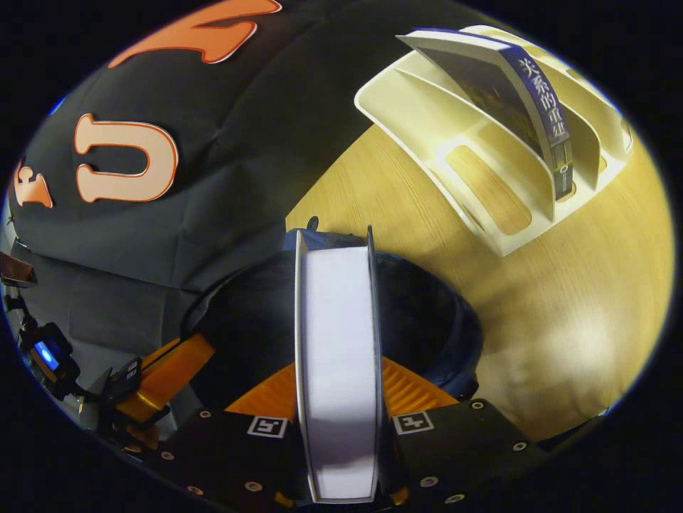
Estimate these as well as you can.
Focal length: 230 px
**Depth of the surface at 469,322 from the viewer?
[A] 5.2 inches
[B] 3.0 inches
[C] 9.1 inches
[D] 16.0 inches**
[C]

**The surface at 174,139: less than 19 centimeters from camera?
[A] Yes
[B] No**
[B]

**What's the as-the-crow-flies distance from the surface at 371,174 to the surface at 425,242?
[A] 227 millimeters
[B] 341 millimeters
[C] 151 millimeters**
[A]

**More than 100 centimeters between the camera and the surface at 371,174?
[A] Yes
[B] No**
[B]

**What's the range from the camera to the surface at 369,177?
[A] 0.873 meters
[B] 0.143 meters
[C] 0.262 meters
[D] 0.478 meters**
[D]

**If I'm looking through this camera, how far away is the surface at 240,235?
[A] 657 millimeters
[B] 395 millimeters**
[A]

